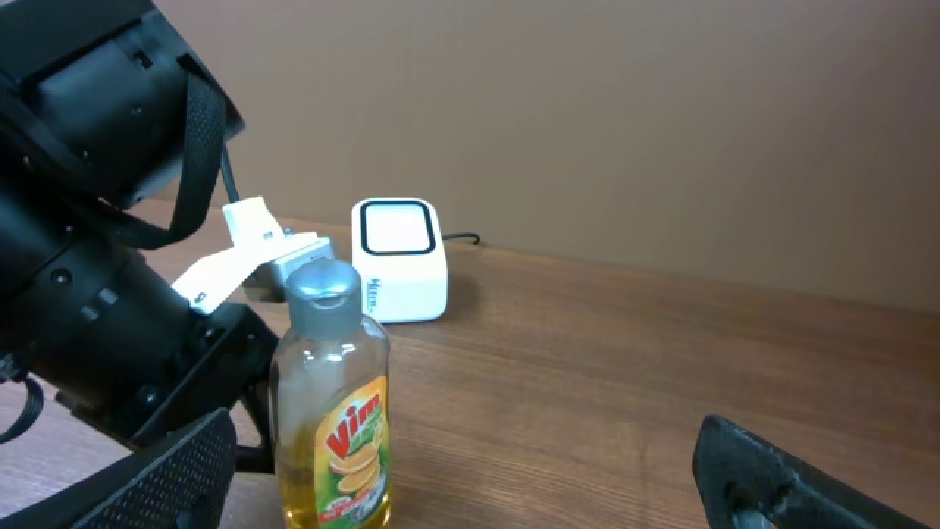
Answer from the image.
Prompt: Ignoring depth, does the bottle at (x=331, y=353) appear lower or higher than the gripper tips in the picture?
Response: In the picture, the bottle at (x=331, y=353) appears higher than the gripper tips.

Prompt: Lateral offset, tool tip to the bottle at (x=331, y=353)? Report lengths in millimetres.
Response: For the fingers to line up with the bottle at (x=331, y=353), the hand should shift 55 millimetres to the left.

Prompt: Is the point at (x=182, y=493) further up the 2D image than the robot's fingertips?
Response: No.

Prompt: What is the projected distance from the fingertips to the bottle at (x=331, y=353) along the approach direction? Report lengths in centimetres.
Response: Looking down the gripper's axis, the fingertips are behind the bottle at (x=331, y=353) by 8.8 centimetres.

